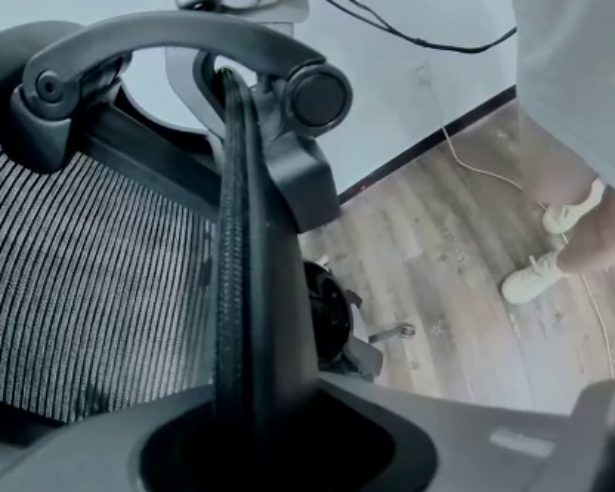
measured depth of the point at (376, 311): 100cm.
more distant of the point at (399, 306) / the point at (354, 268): The point at (354, 268).
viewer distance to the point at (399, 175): 115cm.
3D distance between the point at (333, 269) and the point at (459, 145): 90cm.
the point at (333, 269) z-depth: 122cm.
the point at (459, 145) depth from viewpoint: 98cm.
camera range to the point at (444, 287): 86cm.
